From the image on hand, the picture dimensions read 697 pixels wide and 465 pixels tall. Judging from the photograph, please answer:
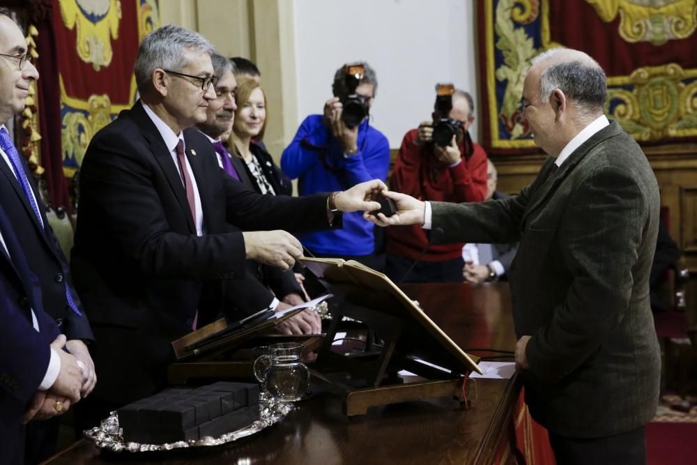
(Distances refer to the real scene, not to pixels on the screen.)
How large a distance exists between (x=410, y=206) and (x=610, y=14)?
10.7ft

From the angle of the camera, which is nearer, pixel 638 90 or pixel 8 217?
pixel 8 217

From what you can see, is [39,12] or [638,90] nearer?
[39,12]

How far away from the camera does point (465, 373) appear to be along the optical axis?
178cm

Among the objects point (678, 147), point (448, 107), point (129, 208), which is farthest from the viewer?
point (678, 147)

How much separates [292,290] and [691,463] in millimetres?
2023

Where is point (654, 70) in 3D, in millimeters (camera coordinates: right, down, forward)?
(1865, -984, 5164)

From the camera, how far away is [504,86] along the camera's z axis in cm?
539

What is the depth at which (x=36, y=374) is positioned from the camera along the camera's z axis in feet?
5.64

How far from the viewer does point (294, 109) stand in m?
5.64

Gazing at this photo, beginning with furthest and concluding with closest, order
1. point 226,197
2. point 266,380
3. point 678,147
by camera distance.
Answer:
point 678,147, point 226,197, point 266,380

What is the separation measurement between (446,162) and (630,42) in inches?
73.2

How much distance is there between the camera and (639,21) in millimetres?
5168

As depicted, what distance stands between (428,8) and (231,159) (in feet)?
8.80

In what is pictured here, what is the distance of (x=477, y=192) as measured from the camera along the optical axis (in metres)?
4.12

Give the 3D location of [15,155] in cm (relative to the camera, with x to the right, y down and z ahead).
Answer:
(-82, -19, 208)

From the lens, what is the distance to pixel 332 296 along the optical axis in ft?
6.91

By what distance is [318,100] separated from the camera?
5672mm

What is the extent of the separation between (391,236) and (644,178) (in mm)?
2486

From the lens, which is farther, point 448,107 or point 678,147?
point 678,147

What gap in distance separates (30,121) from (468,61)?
314cm

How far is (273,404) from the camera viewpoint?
1.73 m

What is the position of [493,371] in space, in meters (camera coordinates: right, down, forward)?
(0.35, 0.34, 2.08)
